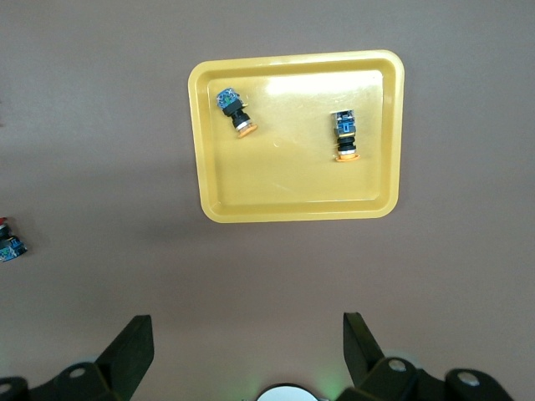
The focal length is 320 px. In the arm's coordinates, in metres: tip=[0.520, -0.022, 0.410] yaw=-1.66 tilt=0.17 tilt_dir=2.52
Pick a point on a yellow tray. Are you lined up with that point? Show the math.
Yellow tray: at (276, 175)
Spot straight below the gripper: (280, 175)
Gap right in the picture ≈ -0.007 m
Gap up in the picture ≈ 0.000 m
Picture right, in the arm's axes = (cos(yaw), sin(yaw)) = (cos(-1.66), sin(-1.66)) = (-0.089, -0.996)
Picture up, in the arm's axes = (-sin(yaw), cos(yaw)) = (0.996, -0.089)
Move = gap right * picture right + gap up * picture up = -0.007 * (-0.089, -0.996) + 0.000 * (0.996, -0.089) = (0.001, 0.007) m
Goal = tip + move = (0.520, -0.022) + (0.001, 0.007) = (0.521, -0.015) m
Length of the move = sqrt(0.001^2 + 0.007^2) = 0.007 m
Lined up (within 0.02 m)? 0.007 < 0.02, so yes
